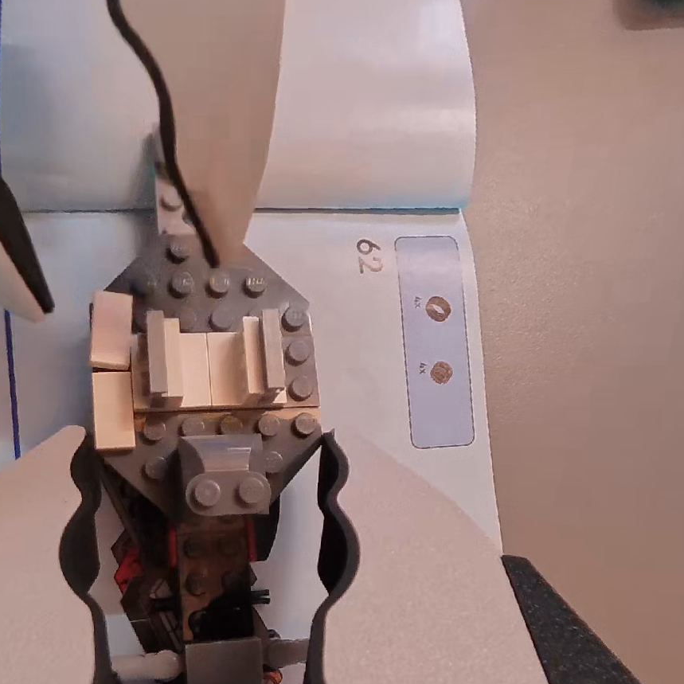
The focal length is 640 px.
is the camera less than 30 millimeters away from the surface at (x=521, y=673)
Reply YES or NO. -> NO
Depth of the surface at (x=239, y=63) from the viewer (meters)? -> About 0.101 meters from the camera.
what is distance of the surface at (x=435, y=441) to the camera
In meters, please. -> 0.172 meters from the camera.
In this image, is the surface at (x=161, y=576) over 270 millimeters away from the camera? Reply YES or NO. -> NO
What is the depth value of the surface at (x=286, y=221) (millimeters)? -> Roughly 177 millimeters.
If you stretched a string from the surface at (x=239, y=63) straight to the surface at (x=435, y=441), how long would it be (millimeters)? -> Around 105 millimeters, point to point.
